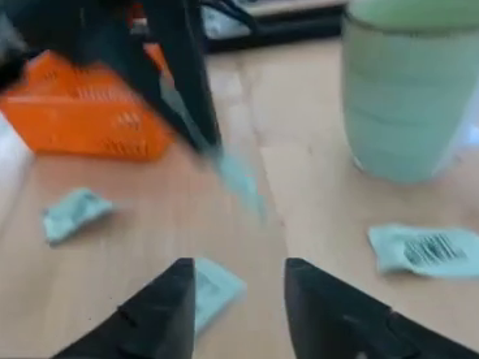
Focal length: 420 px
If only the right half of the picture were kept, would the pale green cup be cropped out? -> no
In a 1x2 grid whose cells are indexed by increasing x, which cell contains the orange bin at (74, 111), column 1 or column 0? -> column 0
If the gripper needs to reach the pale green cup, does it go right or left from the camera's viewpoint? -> right
